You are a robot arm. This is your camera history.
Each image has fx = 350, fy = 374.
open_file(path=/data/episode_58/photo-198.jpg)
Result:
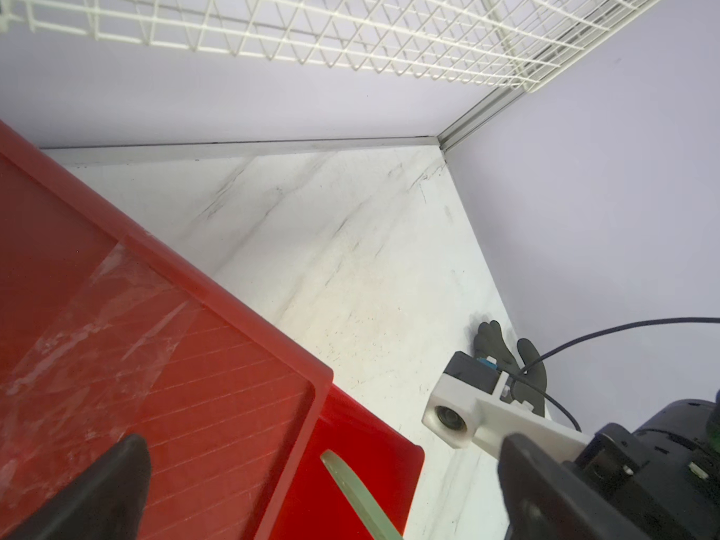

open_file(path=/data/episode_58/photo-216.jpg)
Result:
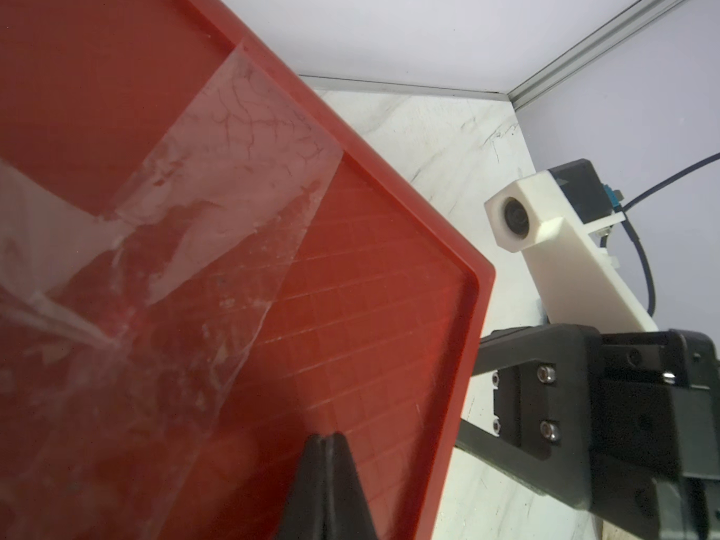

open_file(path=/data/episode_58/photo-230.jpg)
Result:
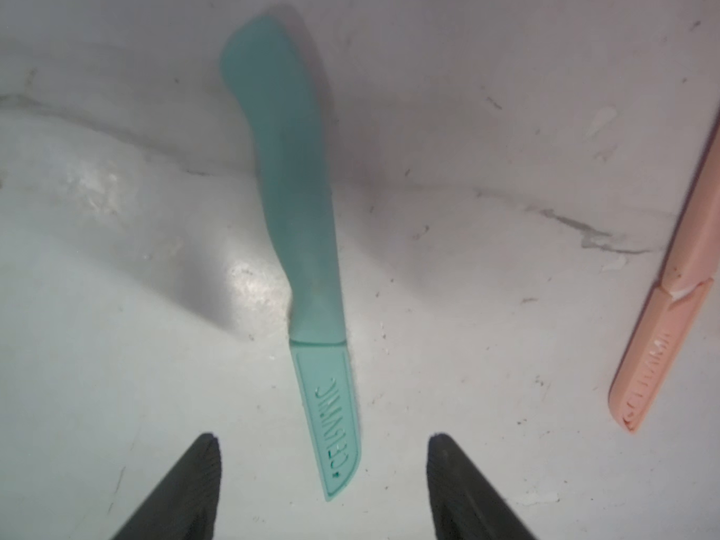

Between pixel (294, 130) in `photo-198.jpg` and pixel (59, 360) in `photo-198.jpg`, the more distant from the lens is pixel (294, 130) in `photo-198.jpg`.
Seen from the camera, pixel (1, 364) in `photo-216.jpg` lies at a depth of 0.070 m.
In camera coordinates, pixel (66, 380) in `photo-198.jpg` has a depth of 0.131 m.
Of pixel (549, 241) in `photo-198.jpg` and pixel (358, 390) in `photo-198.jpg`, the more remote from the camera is pixel (549, 241) in `photo-198.jpg`.
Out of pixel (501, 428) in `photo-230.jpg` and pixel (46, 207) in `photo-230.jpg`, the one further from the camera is pixel (501, 428) in `photo-230.jpg`.
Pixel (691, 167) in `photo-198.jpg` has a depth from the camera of 0.530 m.
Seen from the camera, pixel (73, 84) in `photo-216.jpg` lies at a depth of 0.085 m.
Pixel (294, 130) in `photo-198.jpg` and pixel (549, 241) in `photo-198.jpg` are 0.491 m apart.
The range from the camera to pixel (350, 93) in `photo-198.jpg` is 0.486 m.
